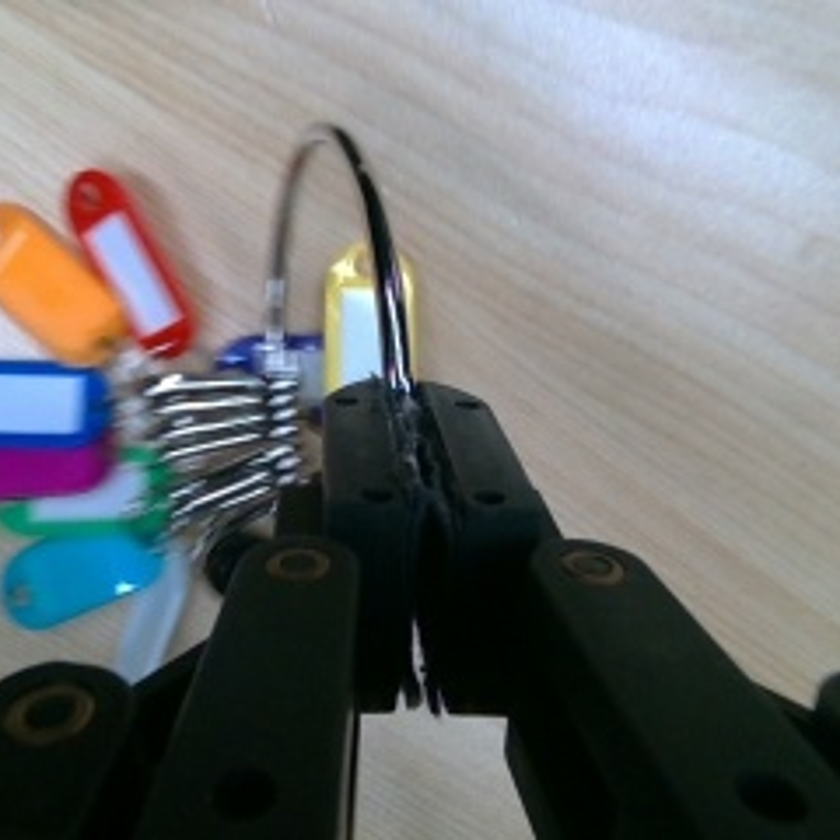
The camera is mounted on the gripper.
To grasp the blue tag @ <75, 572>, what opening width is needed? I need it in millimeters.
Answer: 19 mm.
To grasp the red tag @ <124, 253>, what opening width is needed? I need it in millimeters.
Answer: 13 mm.
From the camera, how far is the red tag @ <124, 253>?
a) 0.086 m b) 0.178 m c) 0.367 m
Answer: b
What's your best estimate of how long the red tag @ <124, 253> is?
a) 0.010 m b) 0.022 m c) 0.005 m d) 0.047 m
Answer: d
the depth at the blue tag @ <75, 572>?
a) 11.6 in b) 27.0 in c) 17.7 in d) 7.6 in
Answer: d
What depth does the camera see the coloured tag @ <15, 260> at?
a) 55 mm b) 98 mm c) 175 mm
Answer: c
